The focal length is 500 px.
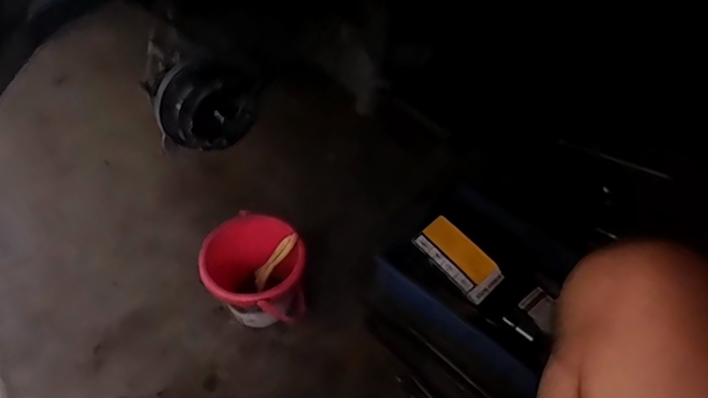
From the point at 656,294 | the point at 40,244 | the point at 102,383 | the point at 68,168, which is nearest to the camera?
the point at 656,294

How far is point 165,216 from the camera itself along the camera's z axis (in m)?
0.964

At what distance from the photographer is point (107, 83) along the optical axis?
1.263 meters

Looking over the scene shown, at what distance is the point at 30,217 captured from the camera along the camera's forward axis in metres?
0.952

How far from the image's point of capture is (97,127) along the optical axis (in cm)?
109.8

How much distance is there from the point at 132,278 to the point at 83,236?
0.461 ft

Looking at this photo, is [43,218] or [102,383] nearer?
[102,383]

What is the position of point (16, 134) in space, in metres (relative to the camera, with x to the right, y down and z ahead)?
(-0.731, -0.139, 1.084)

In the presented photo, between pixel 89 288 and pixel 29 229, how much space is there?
0.666 feet

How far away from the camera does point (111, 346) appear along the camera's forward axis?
2.603 feet

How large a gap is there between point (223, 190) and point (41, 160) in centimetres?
38.9

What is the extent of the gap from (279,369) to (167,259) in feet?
0.944

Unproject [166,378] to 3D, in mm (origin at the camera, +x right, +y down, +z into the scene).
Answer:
(-285, 272, 759)

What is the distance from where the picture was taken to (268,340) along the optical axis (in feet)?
2.626

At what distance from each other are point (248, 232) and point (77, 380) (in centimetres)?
33.8

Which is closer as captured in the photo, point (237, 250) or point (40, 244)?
point (237, 250)

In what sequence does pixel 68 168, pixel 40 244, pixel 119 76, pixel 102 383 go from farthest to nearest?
pixel 119 76 → pixel 68 168 → pixel 40 244 → pixel 102 383

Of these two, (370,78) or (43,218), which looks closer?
(370,78)

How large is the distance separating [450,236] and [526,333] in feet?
0.659

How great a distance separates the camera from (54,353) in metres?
0.781

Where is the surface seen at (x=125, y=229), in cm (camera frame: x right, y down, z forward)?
(-41.9, 5.7, 92.1)

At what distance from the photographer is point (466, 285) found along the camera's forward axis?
0.845 meters

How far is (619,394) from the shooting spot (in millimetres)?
365
